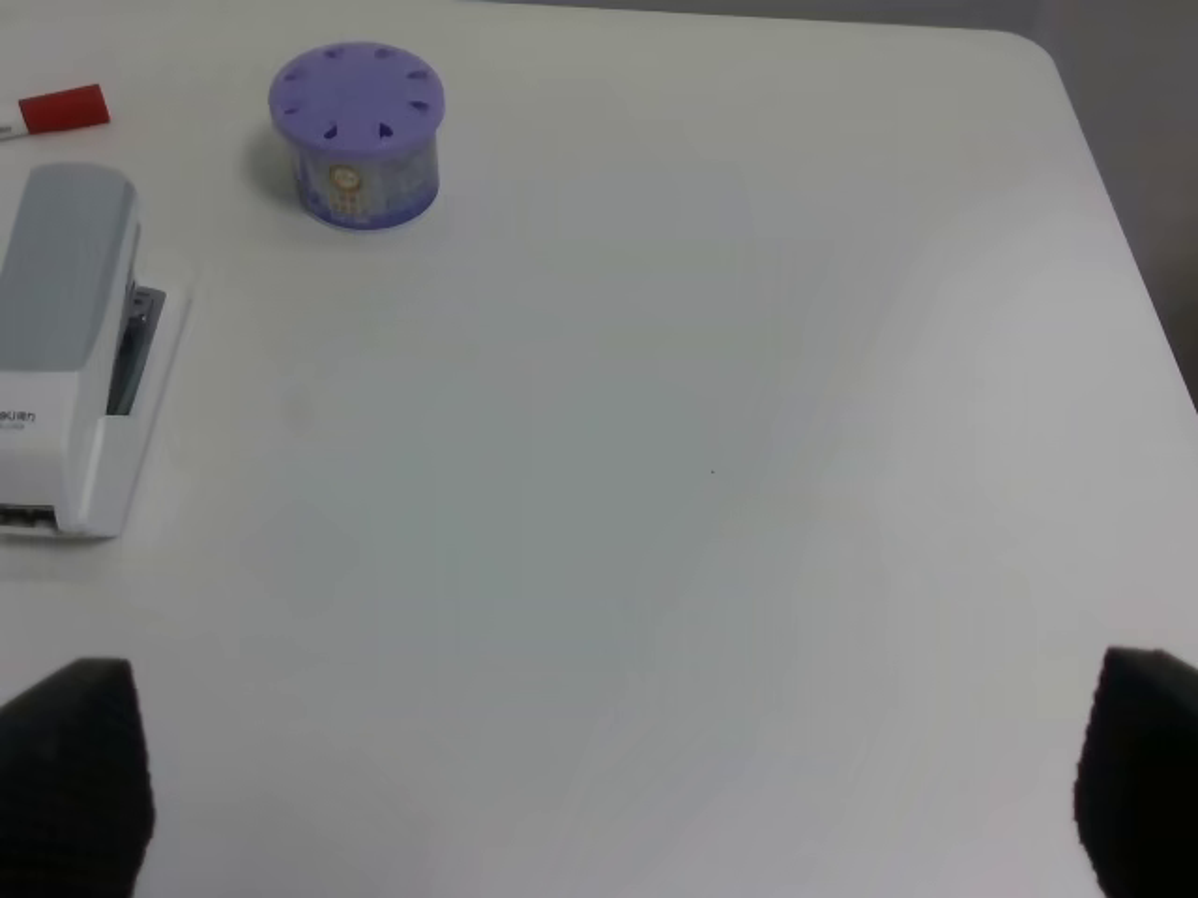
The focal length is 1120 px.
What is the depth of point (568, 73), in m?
0.606
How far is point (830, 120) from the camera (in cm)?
59.6
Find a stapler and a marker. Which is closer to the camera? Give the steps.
Stapler: pixel (88, 337), depth ≈ 39.4 cm
Marker: pixel (81, 107), depth ≈ 54.5 cm
Depths: 39.4 < 54.5
Answer: stapler
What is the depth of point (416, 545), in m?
0.426
